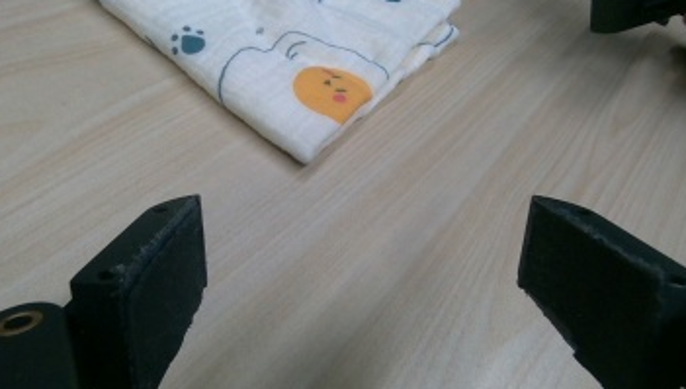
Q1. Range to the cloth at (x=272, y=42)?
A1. 19.2 cm

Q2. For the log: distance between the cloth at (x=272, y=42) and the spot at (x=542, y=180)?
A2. 13.9 cm

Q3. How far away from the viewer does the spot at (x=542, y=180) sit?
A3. 19.9 cm

